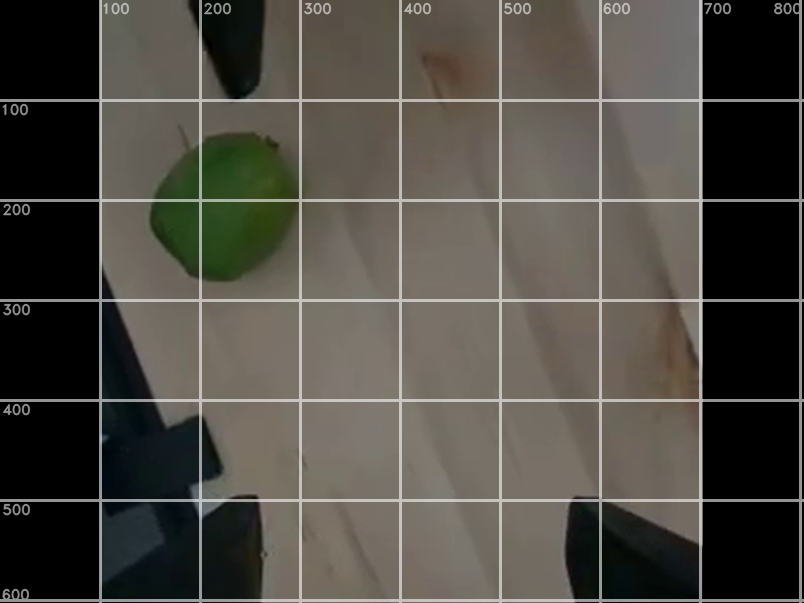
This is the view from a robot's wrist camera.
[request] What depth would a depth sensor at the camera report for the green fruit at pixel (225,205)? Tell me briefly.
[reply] The green fruit at pixel (225,205) appears at a camera distance of 235mm.
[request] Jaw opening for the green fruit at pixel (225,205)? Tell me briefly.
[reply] The green fruit at pixel (225,205) has a width of 50mm.
